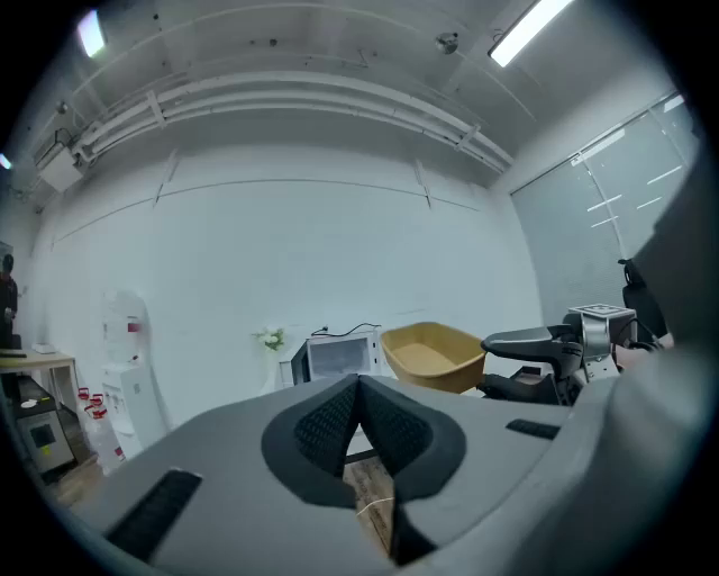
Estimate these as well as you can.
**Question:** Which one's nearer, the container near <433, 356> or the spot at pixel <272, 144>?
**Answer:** The container near <433, 356>

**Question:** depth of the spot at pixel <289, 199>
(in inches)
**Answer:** 48.0 in

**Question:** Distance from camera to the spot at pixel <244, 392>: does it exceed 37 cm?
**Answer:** Yes

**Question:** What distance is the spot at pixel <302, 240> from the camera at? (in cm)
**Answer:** 119.1 cm

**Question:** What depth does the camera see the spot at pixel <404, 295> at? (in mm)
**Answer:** 1333 mm

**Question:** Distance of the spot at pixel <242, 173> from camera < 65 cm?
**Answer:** No

